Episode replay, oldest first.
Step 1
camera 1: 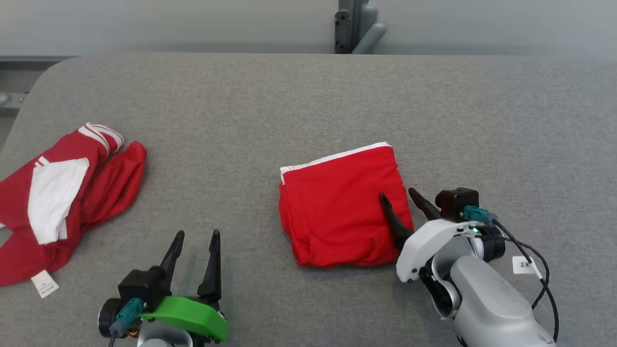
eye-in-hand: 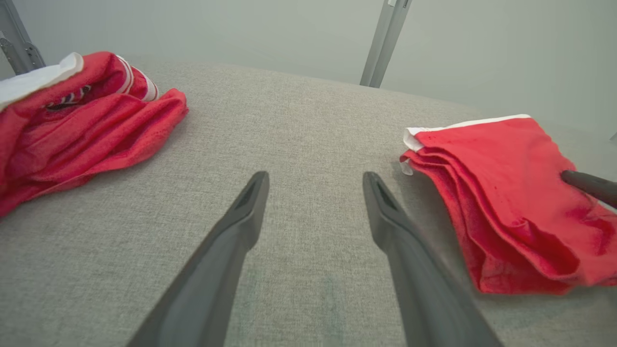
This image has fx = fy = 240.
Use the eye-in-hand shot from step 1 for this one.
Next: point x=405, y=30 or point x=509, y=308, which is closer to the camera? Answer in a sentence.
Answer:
Point x=509, y=308 is in front.
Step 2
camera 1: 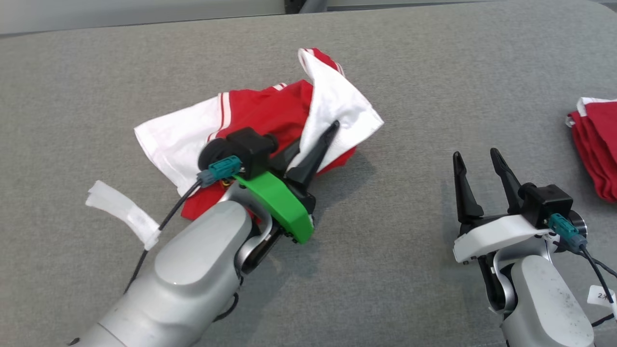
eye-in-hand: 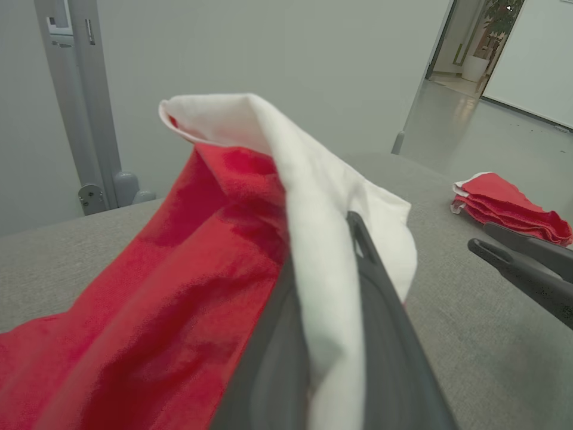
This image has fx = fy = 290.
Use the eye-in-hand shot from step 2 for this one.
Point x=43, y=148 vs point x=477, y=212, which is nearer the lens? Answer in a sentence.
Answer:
Point x=477, y=212 is closer.
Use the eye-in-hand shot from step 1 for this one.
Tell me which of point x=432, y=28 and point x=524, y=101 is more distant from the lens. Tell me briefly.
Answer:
point x=524, y=101
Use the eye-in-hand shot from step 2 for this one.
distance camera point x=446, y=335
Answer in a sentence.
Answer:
The camera is 23.3 centimetres from point x=446, y=335.
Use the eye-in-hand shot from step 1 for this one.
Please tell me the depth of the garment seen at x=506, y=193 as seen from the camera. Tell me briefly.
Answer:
About 15.2 centimetres.
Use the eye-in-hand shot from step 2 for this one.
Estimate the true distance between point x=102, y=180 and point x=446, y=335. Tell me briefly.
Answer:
~60.5 centimetres
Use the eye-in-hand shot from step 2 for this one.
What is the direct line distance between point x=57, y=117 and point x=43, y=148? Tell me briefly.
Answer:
5.4 centimetres
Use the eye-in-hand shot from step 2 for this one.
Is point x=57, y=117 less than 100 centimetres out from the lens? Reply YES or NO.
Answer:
YES.
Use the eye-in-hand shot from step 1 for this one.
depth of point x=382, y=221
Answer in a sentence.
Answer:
It's 8.1 centimetres away.
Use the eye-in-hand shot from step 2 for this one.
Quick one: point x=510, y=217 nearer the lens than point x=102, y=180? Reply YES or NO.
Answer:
YES.
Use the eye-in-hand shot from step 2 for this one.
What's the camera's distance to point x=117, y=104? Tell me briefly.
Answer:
Approximately 51.9 centimetres.
